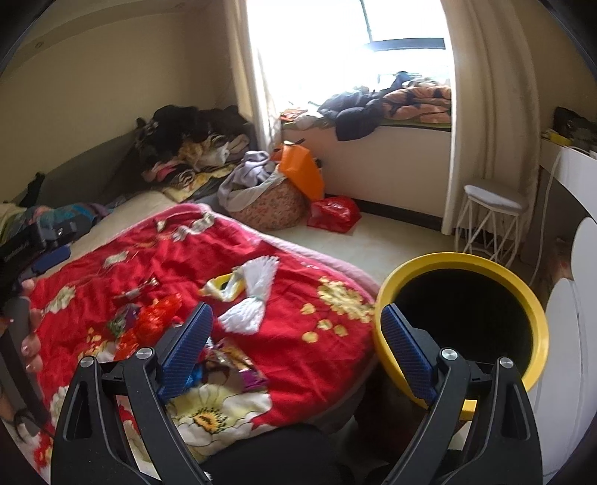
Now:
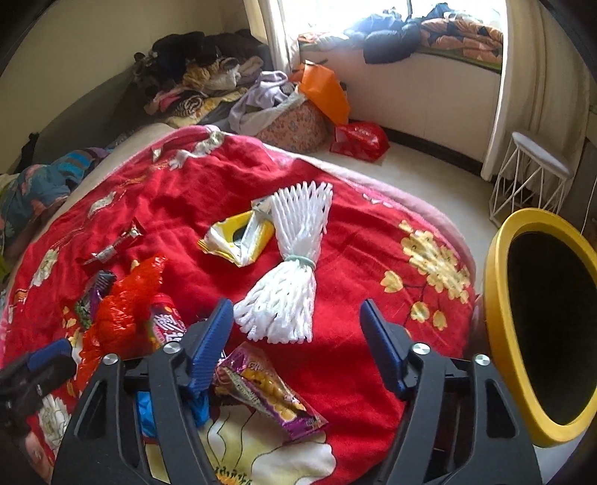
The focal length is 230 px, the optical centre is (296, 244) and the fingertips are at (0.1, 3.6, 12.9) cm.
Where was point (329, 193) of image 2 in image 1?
[275, 262]
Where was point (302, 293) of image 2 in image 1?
[254, 311]
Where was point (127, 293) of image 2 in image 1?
[158, 311]
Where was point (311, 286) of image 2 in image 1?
[260, 310]
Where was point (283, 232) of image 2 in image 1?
[248, 284]
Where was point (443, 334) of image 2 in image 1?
[343, 338]
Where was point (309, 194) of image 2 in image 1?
[264, 263]
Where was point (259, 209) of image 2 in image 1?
[237, 272]
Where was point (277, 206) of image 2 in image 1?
[246, 270]
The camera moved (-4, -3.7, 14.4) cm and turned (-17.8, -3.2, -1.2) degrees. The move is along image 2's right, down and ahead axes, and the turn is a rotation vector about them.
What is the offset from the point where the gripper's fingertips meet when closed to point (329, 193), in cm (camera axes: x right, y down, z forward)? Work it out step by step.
Same point in image 1: (275, 262)
Lens distortion: small
With the camera's turn undone = (275, 262) rotated by (17.8, 3.2, 1.2) degrees = (288, 189)
Shift in x = 288 - 329 = -41 px
Pixels from centre = 288 - 296 = -8 px
Depth = (focal length · move right - pixels from centre · move ahead) / shift = (230 · (-4) - (-8) · 14.4) / (-41) = (-920 - (-115.2)) / (-41) = -804.8 / (-41) = 19.6 cm
Right of the camera ≈ 2.8 cm
Down from the camera ≈ -4.5 cm
From the fingertips = (right, down, depth) - fingertips = (2.8, -4.5, 19.6) - (0.1, 3.6, 12.9) = (2.7, -8.1, 6.7) cm
Between the fingers? no
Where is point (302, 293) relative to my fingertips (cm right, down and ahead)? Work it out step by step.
Same point in image 1: (254, 311)
Lens distortion: small
With the camera's turn undone = (254, 311) rotated by (17.8, 3.2, 1.2) degrees = (268, 237)
Shift in y = 237 - 293 = -56 px
Pixels from centre = 237 - 244 = -7 px
Depth = (focal length · move down - pixels from centre · move ahead) / shift = (230 · (-3.7) - (-7) · 14.4) / (-56) = (-851 - (-100.8)) / (-56) = -750.2 / (-56) = 13.4 cm
Right of the camera = (x - centre x) · depth / focal length = (302 - 296) · 13.4 / 230 = 0.3 cm
Down from the camera = (y - centre y) · depth / focal length = (293 - 244) · 13.4 / 230 = 2.9 cm
From the fingertips = (right, down, depth) - fingertips = (0.3, 2.9, 13.4) - (0.1, 3.6, 12.9) = (0.2, -0.7, 0.5) cm
Between the fingers? maybe
